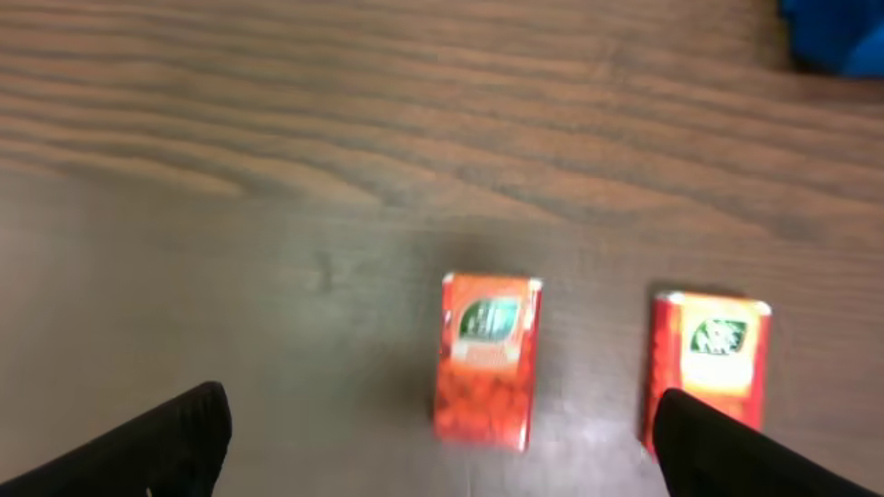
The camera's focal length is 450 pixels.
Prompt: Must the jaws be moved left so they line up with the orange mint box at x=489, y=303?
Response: No.

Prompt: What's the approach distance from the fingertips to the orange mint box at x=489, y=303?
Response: About 0.07 meters.

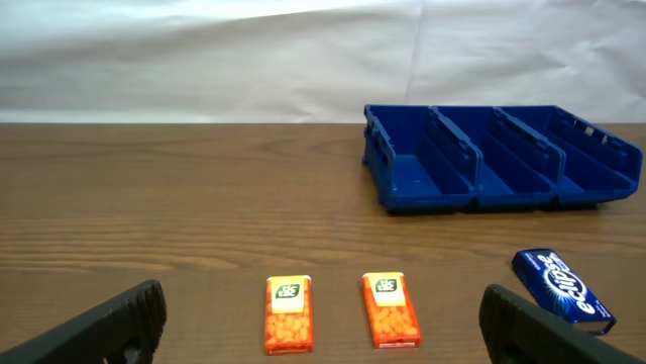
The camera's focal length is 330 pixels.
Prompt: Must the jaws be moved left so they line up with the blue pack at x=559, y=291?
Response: No.

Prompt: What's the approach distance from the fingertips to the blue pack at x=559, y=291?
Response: About 0.15 meters.

